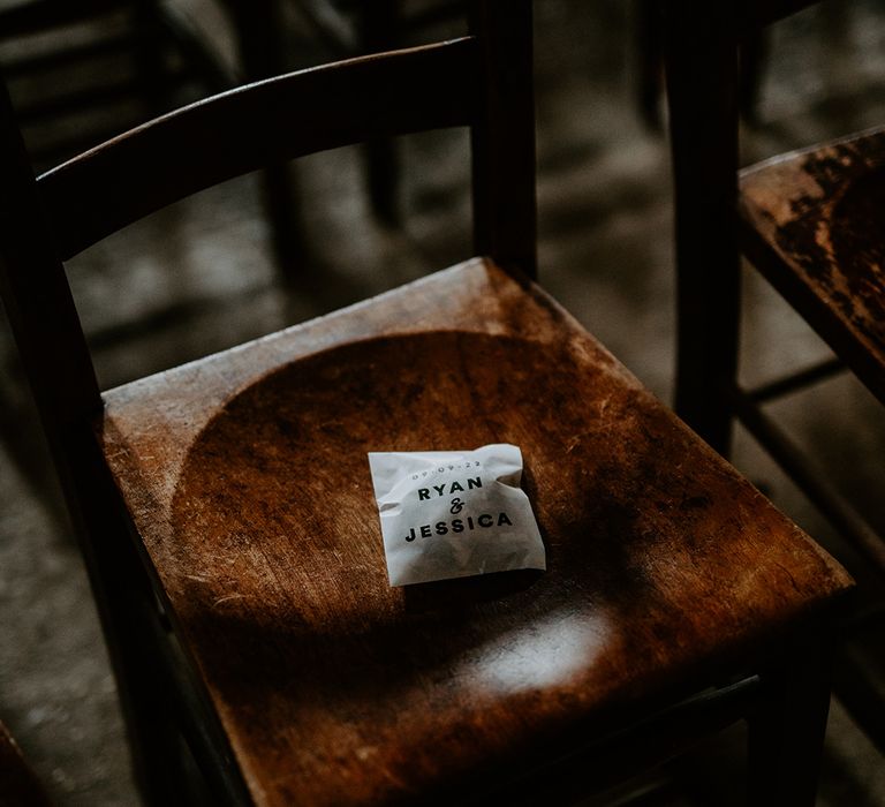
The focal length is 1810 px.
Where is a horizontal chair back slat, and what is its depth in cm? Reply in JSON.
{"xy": [255, 134], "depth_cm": 120.1}
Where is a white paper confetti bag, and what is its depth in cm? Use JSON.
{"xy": [454, 513], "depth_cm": 113.3}
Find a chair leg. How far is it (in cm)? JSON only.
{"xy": [703, 215], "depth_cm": 138.9}
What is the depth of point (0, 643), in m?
1.635
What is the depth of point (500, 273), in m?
1.320
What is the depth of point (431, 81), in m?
1.231
